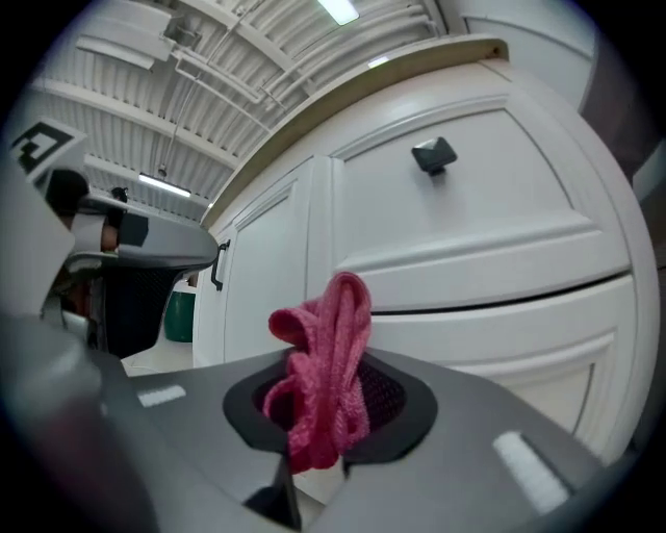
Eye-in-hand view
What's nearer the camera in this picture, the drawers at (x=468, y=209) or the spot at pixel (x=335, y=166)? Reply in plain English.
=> The drawers at (x=468, y=209) is closest.
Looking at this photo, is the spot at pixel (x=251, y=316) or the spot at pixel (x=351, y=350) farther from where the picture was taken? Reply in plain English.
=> The spot at pixel (x=251, y=316) is further away.
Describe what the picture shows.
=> A gray gripper holds a bunched pink cloth in front of a white cabinet with dark hardware, in a room with a white corrugated ceiling and exposed pipes.
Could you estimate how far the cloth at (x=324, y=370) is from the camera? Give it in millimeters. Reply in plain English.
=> Depth: 76 mm.
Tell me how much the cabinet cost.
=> Can't tell from the photo.
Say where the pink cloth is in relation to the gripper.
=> The pink cloth is held between the jaws of the gripper.
